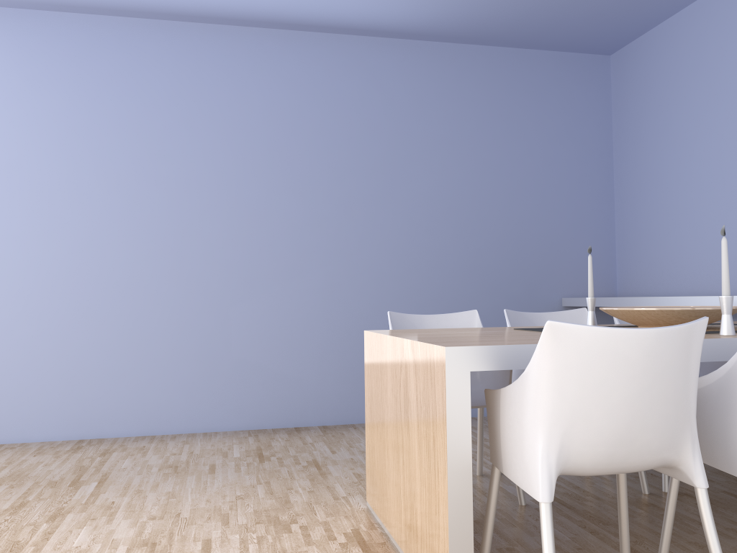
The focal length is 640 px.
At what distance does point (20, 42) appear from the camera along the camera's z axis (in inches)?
157

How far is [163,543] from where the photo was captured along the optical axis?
7.34 ft

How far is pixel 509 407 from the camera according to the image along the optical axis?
65.5 inches

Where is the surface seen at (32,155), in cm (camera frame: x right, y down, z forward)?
(-210, -76, 398)

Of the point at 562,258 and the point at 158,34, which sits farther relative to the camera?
the point at 562,258

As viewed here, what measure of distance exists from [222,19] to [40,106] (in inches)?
50.3

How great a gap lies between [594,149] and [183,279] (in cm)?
316

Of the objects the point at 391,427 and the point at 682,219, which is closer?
the point at 391,427

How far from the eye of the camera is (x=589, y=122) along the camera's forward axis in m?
4.85

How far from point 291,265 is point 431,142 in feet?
4.38

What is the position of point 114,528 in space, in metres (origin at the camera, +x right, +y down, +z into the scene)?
(-0.96, 0.95, 2.40)

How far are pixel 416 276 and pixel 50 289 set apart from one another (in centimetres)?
237

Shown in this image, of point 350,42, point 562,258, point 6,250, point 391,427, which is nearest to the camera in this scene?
point 391,427

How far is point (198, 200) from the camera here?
4.19 meters

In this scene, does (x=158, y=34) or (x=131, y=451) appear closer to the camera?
(x=131, y=451)

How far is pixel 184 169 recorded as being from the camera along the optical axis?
4176 millimetres

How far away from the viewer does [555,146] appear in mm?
4776

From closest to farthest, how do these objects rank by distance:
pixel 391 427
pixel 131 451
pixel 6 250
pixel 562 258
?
pixel 391 427
pixel 131 451
pixel 6 250
pixel 562 258

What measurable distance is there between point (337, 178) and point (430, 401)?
2822mm

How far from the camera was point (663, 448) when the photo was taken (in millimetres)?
1556

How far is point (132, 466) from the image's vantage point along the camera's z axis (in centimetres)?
331

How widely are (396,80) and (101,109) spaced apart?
1986mm

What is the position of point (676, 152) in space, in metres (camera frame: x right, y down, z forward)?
(2.03, -0.82, 4.20)
